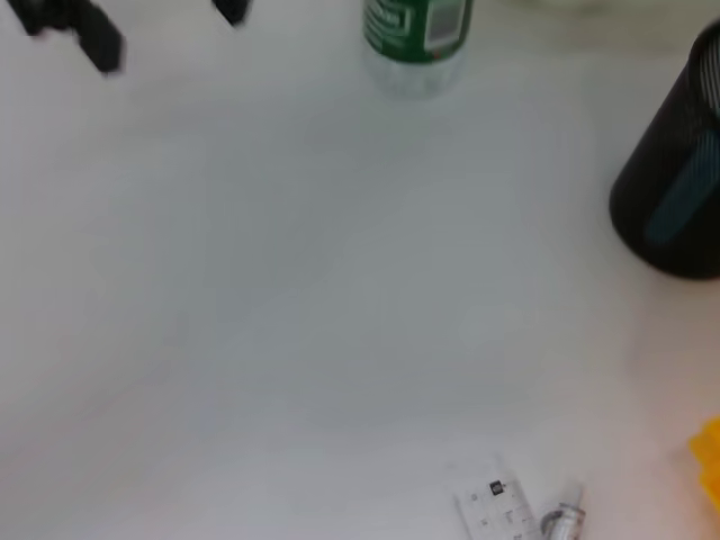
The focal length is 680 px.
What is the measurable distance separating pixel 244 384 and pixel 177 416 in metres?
0.033

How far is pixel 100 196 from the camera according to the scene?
1.223ft

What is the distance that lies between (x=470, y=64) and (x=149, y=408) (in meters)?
0.273

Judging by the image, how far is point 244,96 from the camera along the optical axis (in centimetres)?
40.7

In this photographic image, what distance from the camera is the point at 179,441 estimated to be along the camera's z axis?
1.022 feet

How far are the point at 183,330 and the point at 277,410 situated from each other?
63 millimetres

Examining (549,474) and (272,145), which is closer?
(549,474)

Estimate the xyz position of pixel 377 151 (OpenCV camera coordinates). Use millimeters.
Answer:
(6, -69, 390)

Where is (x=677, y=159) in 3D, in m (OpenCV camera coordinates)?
(0.137, -0.050, 0.304)

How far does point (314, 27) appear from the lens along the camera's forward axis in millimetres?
435

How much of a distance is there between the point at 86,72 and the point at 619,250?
32.6 cm

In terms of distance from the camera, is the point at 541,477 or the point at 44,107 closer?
the point at 541,477

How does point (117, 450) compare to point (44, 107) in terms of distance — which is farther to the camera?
point (44, 107)

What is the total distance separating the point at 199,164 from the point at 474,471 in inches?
8.67

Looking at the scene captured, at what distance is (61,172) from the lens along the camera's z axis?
14.97 inches

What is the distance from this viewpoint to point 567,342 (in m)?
0.336

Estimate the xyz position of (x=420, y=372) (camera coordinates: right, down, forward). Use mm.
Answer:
(25, 49, 328)

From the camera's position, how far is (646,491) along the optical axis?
30.4cm

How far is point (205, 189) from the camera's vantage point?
0.376m

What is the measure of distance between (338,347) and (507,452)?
0.093m

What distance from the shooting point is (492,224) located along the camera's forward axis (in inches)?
14.48
